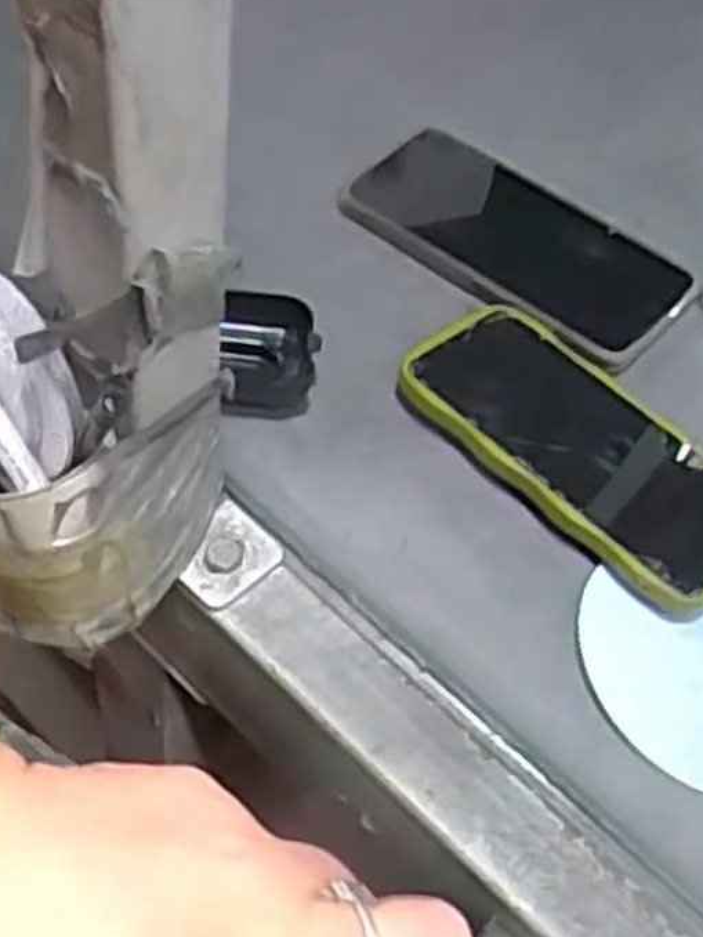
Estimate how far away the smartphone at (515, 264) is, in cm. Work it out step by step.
Edge pixels: (373, 164), (664, 330)
Actual size parallel to the image plane ~ 16.1 cm
Size in the image = sqrt((664 - 373)**2 + (330 - 164)**2) = 335 px
Focal length ~ 1080 px
Depth = focal length * actual size / size in the image = 1080 * 16.1 / 335 = 51.9 cm
